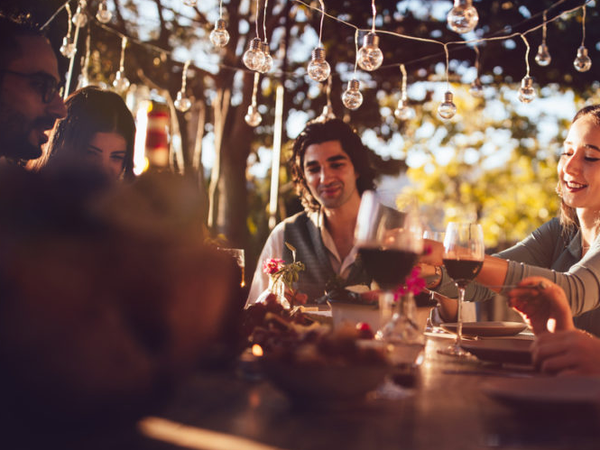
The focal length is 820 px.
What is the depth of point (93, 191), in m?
0.705
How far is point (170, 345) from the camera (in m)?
0.729
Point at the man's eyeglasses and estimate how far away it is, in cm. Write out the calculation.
Position in the image: (40, 82)
Endpoints: (1, 69), (60, 92)
Span in the image = sqrt((60 - 1)^2 + (92 - 69)^2) = 63 px
Physical span: about 12.5 cm
Depth = focal length * physical span / span in the image = 820 * 12.5 / 63 = 162.7 cm
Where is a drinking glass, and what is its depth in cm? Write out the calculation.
Position in the image: (387, 245)
Endpoints: (371, 190), (391, 339)
Span in the image = sqrt((391 - 371)^2 + (339 - 190)^2) = 150 px
Physical span: about 20.1 cm
Depth = focal length * physical span / span in the image = 820 * 20.1 / 150 = 109.9 cm
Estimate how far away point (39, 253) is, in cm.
67.2
